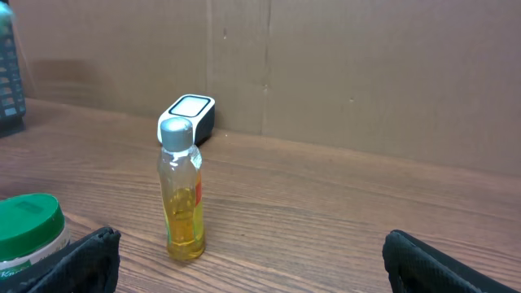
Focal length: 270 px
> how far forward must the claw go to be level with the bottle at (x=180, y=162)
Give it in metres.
0.160
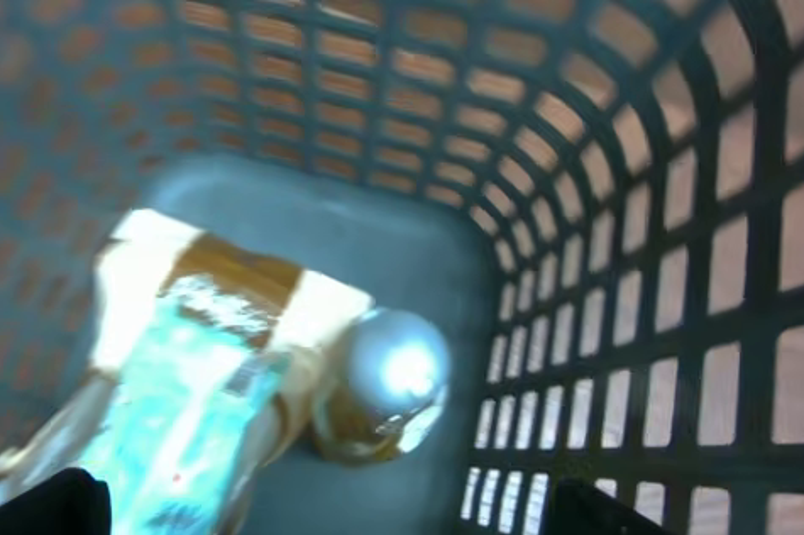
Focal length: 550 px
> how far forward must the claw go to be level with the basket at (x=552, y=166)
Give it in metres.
0.185
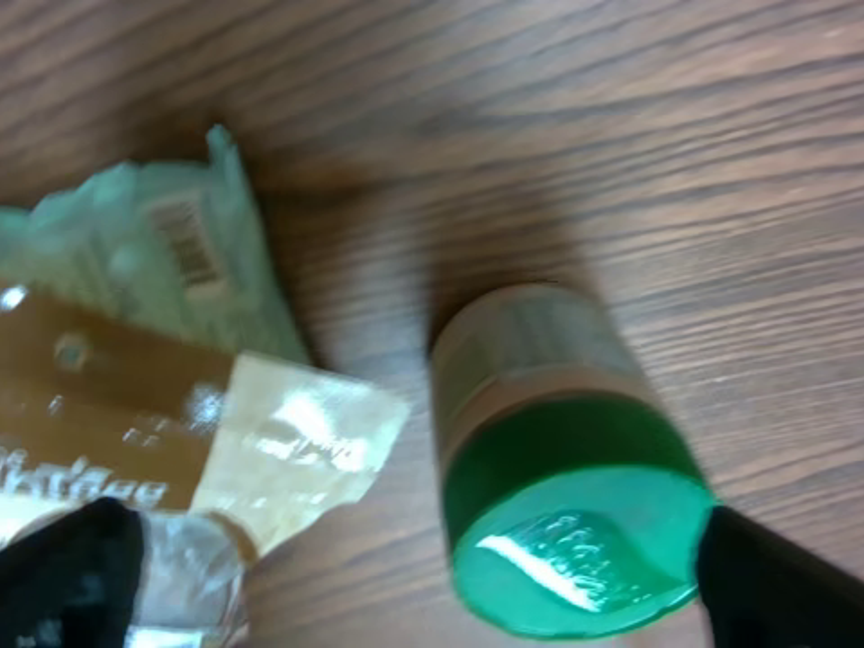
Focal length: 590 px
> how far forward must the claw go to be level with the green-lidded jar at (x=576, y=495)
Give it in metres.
0.026
